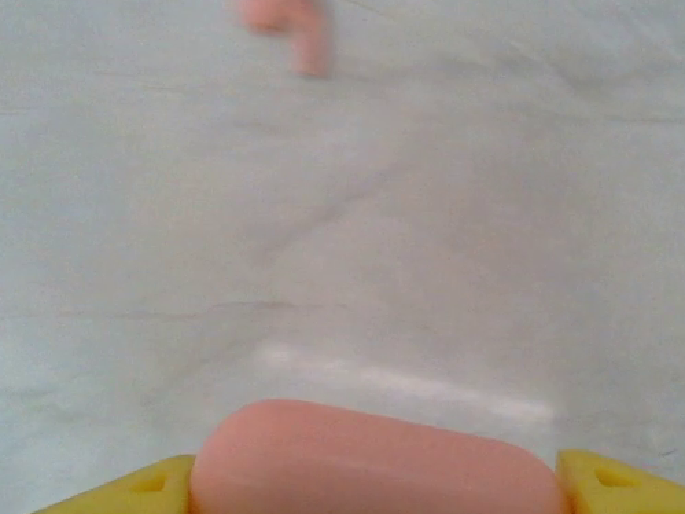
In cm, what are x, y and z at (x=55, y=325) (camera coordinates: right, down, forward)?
(-12.2, 2.9, 23.5)

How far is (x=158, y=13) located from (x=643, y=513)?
187mm

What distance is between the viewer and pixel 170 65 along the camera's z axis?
0.183 meters

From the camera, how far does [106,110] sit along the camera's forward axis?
19.6 centimetres

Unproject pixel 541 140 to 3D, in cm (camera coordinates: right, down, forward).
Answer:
(5.7, -3.3, 15.2)

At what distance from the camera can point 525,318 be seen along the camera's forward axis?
16.7 cm

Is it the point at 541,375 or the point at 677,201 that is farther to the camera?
the point at 541,375

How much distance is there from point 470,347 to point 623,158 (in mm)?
74

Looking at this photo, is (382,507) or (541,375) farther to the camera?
(541,375)

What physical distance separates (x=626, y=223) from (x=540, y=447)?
0.266 feet

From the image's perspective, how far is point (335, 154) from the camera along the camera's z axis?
17.3 centimetres

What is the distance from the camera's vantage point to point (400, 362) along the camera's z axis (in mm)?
186

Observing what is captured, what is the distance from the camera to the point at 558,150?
151mm

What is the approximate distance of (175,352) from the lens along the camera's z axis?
218 millimetres

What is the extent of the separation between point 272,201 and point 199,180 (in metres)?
0.028

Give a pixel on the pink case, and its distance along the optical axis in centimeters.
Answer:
[383, 500], 6.5 centimeters

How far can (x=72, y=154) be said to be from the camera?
0.679ft

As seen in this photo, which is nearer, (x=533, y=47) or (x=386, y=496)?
(x=386, y=496)
